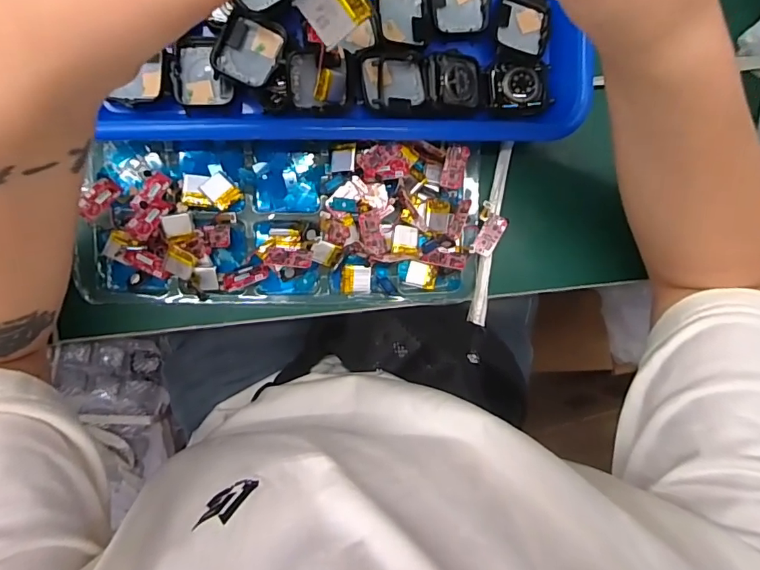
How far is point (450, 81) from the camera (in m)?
0.299
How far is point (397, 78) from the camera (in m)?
0.292
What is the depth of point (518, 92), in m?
0.312
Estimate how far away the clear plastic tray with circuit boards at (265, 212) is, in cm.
31.6
